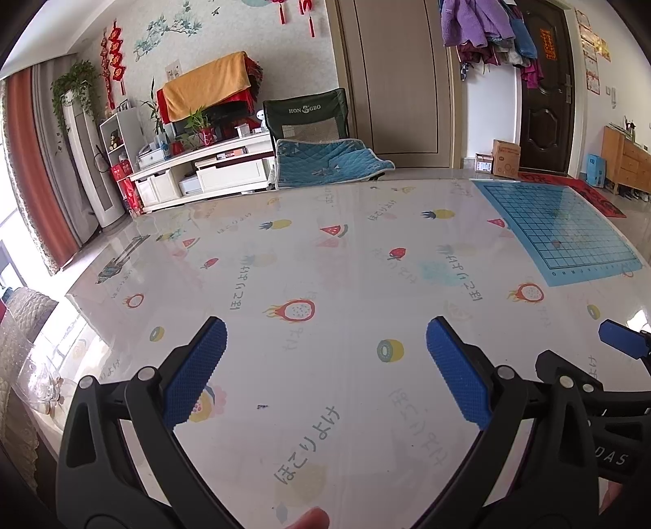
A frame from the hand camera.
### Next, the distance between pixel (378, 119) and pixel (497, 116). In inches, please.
41.7

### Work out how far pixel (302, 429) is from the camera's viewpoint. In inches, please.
6.6

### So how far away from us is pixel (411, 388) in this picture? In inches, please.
7.2

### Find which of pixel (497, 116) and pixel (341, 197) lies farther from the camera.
pixel (497, 116)

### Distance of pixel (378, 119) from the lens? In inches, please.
66.9

